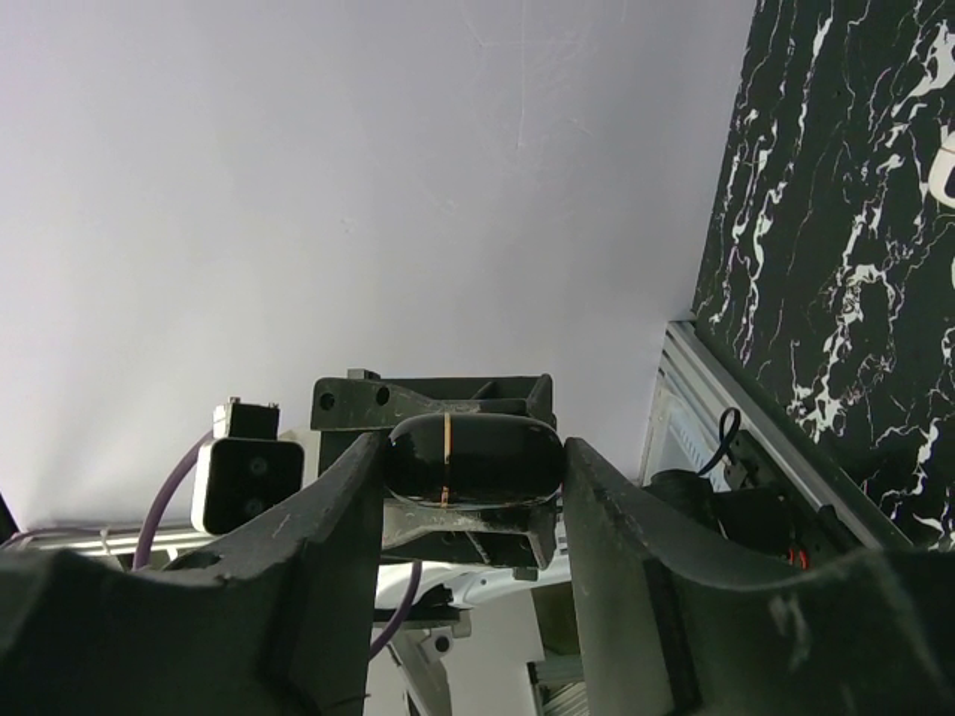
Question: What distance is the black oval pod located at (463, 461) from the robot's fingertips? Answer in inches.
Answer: roughly 0.7 in

